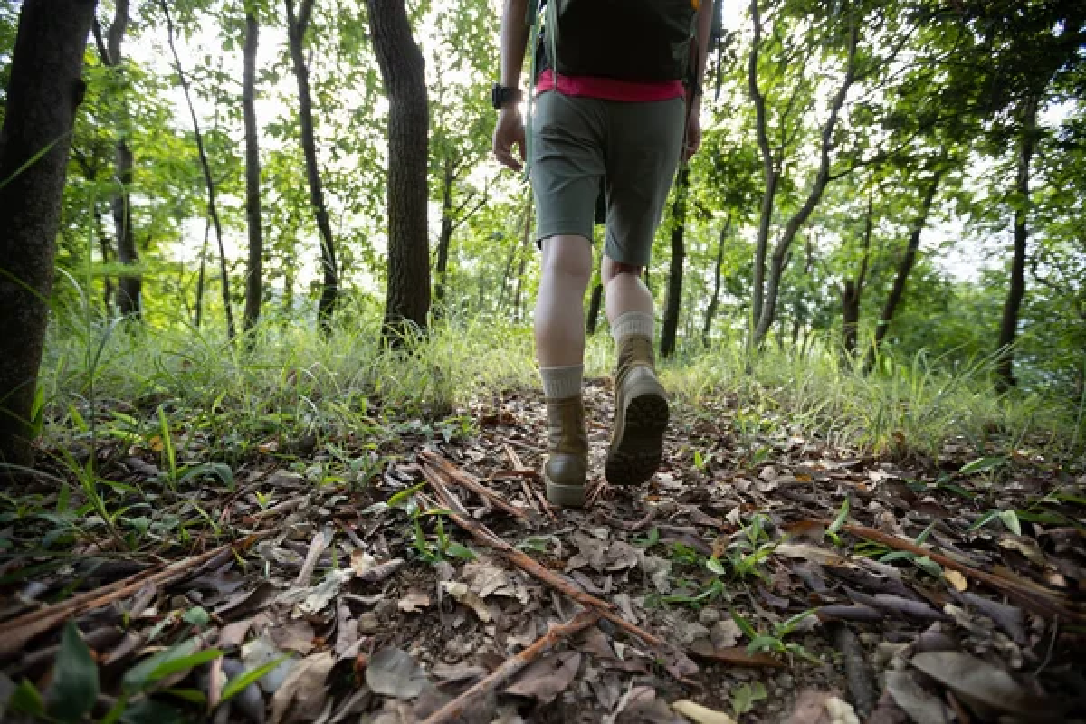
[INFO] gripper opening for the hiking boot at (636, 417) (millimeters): 96
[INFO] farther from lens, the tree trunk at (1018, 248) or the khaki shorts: tree trunk
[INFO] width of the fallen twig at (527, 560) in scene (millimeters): 22
